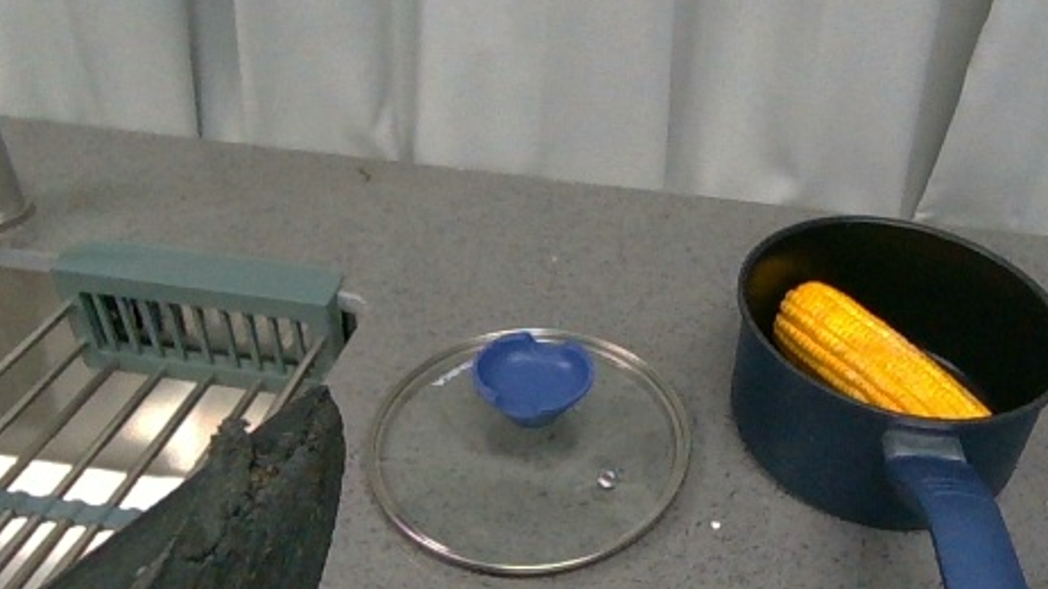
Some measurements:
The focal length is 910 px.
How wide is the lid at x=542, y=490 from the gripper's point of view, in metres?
About 0.166 metres.

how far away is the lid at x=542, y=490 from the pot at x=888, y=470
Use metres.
They're about 0.172 metres apart.

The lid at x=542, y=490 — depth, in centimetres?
Maybe 45.7 centimetres.

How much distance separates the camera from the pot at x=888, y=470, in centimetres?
The camera is 38.8 centimetres from the pot at x=888, y=470.

